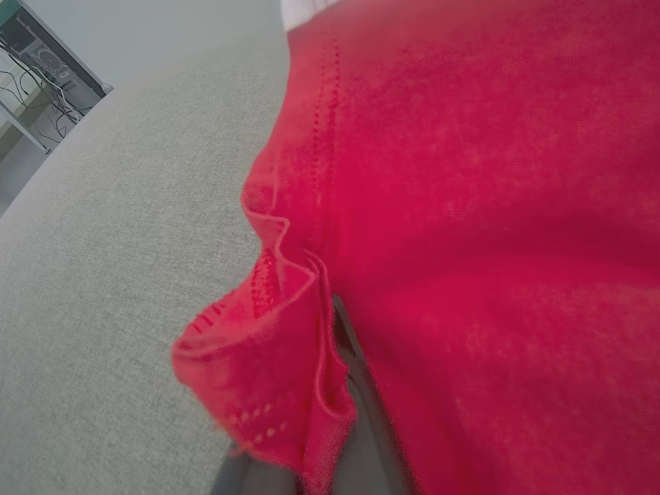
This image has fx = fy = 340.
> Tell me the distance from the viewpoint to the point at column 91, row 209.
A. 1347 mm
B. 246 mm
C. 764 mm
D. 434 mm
B
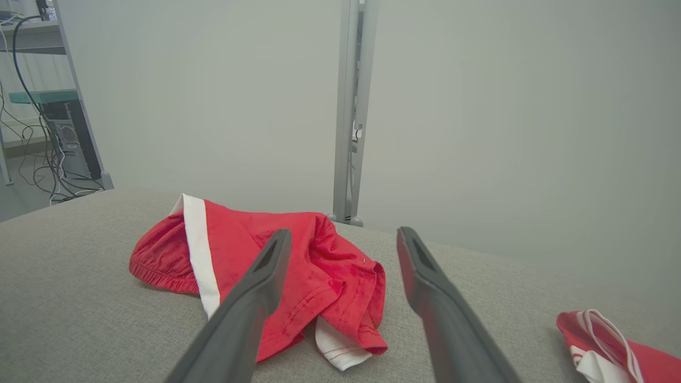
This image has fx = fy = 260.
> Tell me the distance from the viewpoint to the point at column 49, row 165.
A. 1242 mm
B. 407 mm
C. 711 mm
A
